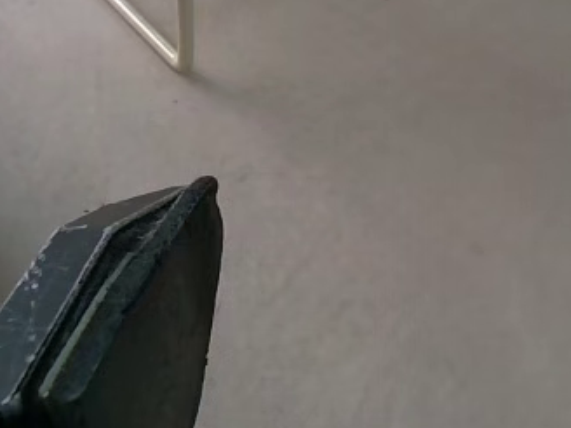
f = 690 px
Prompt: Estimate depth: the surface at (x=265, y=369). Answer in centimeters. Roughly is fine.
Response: ~14cm.

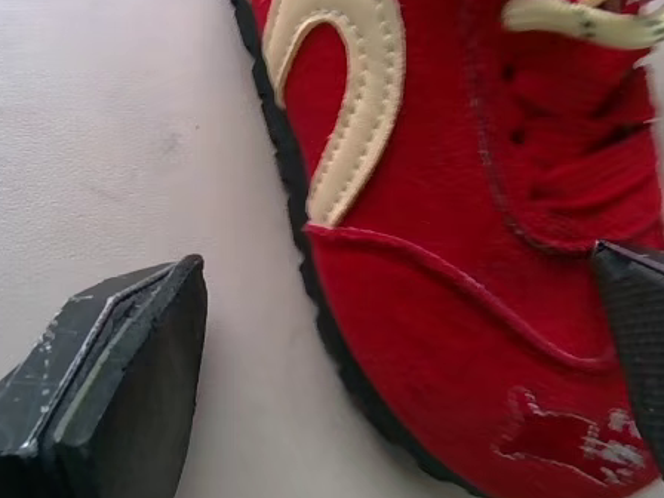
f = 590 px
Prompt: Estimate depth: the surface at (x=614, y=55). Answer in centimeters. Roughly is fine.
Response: ~9cm.

